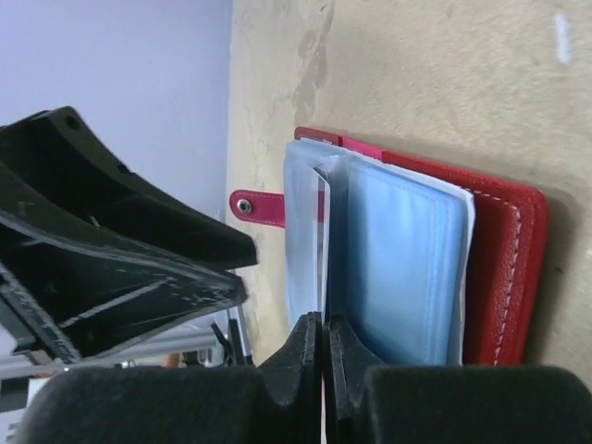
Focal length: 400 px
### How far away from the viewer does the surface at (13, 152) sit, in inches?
Somewhere near 7.4in.

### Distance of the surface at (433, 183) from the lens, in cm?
Its depth is about 9.1cm.

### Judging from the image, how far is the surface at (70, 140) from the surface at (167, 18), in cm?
roughly 30.7cm

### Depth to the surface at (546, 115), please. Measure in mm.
About 72mm from the camera.

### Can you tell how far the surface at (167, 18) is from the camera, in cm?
Roughly 44.9cm from the viewpoint.

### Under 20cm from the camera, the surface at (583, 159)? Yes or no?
yes

